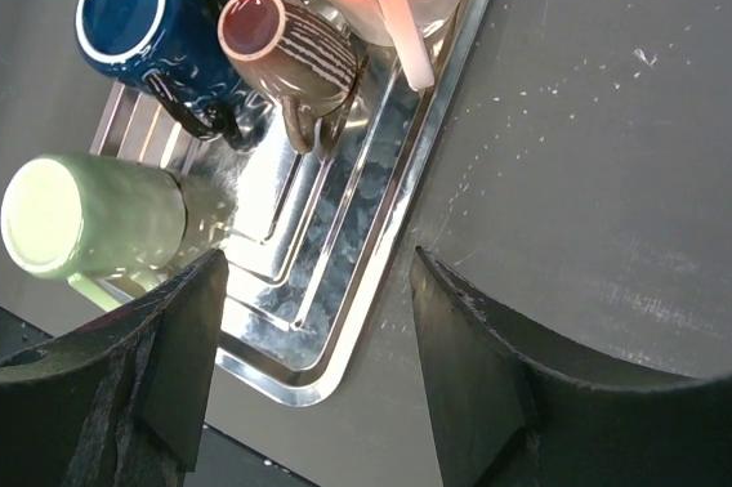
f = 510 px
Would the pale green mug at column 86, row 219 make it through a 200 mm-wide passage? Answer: yes
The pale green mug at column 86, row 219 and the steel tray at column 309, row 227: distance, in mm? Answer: The distance is about 139 mm.
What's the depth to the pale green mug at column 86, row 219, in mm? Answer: Its depth is about 301 mm.
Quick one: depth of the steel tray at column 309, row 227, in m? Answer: Its depth is about 0.344 m.
